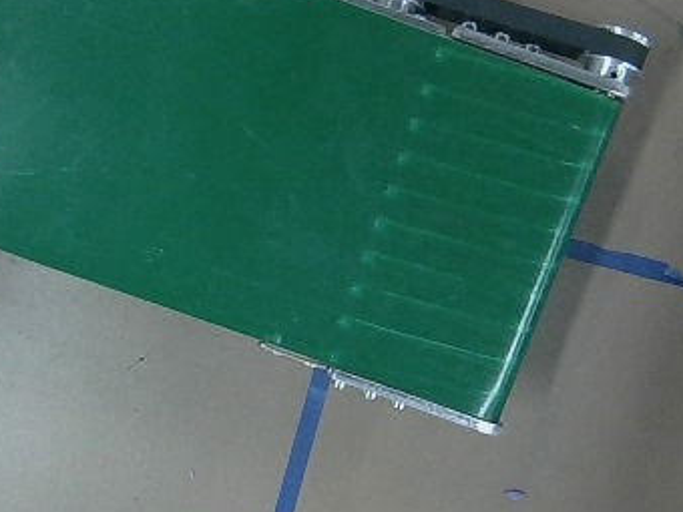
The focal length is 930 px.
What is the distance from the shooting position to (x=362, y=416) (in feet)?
1.584

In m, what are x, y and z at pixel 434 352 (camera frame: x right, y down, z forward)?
(0.041, 0.043, 0.410)

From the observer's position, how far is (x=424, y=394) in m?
0.410

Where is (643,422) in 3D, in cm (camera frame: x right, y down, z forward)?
(15.7, 8.7, 48.9)

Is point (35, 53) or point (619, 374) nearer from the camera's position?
point (35, 53)

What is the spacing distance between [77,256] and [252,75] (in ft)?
0.357

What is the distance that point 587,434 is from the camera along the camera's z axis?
0.488 meters

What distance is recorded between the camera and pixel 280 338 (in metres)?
0.406

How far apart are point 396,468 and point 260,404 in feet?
0.261

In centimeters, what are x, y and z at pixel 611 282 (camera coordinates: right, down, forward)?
(13.7, 1.4, 48.2)

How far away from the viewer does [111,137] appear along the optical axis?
1.305ft

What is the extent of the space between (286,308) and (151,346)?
10.5 cm

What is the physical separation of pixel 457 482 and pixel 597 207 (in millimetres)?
159

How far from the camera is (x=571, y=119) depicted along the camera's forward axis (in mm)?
404

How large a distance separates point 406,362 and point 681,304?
0.540 ft

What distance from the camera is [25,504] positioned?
1.573 ft

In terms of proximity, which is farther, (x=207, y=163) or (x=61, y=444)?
(x=61, y=444)

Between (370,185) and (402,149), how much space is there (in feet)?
0.067

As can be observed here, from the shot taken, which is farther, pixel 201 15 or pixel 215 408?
pixel 215 408

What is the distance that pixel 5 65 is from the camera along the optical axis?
1.292ft

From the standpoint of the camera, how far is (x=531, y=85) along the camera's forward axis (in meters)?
0.403
